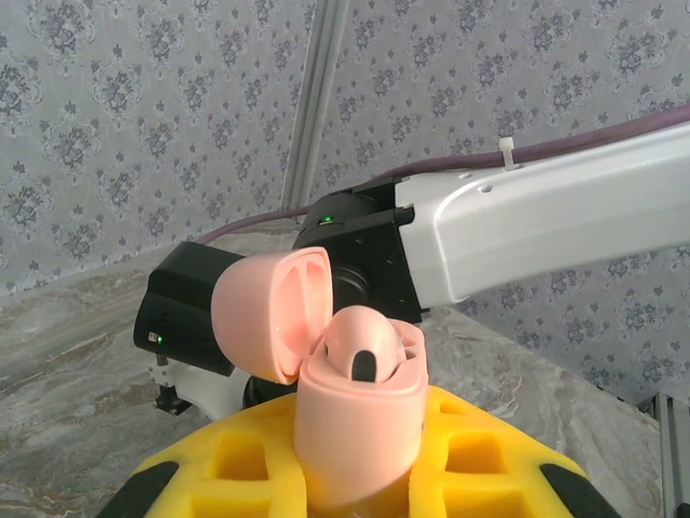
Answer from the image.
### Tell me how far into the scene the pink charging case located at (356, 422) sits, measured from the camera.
around 5.7 cm

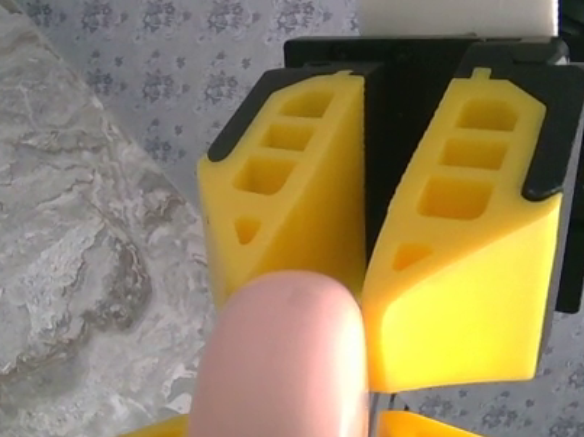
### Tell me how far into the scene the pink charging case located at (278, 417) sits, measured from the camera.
around 5.8 cm

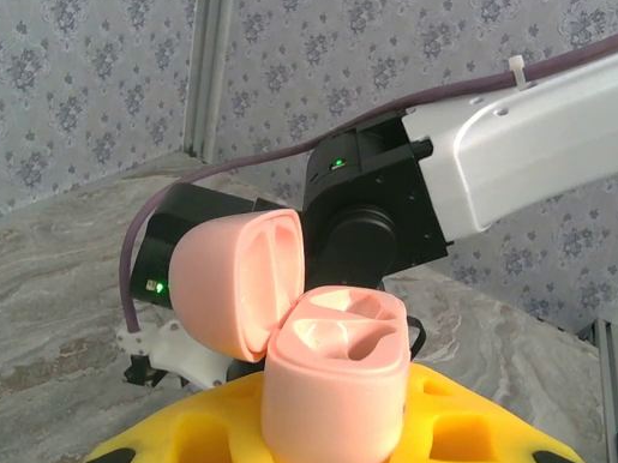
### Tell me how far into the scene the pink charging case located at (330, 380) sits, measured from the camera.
around 5.6 cm

